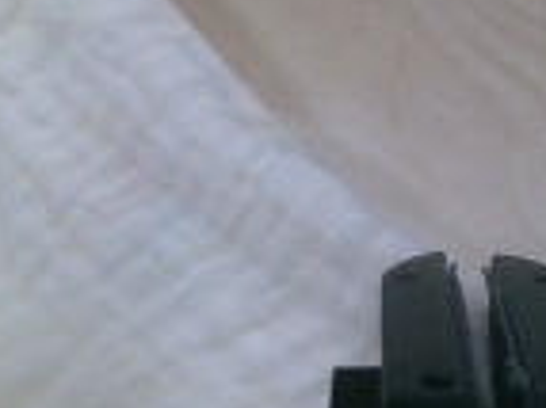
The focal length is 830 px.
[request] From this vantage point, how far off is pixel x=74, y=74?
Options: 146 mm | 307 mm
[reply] 146 mm
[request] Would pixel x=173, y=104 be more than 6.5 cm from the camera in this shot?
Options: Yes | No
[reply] Yes
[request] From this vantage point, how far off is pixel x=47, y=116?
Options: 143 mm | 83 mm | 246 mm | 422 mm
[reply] 143 mm
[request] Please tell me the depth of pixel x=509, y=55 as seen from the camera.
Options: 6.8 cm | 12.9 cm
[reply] 12.9 cm
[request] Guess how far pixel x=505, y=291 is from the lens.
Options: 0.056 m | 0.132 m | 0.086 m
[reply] 0.086 m
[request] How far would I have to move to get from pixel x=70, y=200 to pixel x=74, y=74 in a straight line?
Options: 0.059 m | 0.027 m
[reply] 0.027 m
